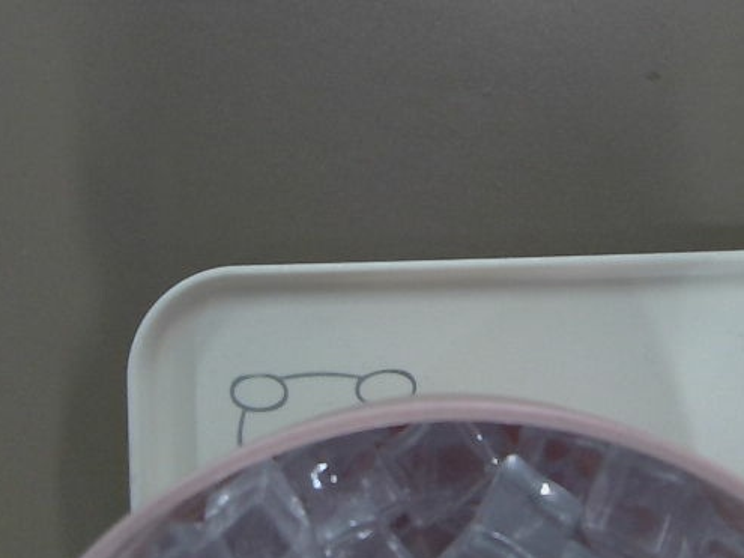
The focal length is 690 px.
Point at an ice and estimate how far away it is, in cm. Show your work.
Pixel: (641, 506)
Endpoints: (589, 493), (687, 526)
Apparent size = √((687 - 589)² + (526 - 493)²) = 103 px
Physical size ≈ 2.2 cm
Depth = focal length × physical size / apparent size = 690 × 2.2 / 103 = 14.7 cm
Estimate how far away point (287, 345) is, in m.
0.228
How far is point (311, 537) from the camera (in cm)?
16.1
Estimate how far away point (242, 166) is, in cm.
23.2
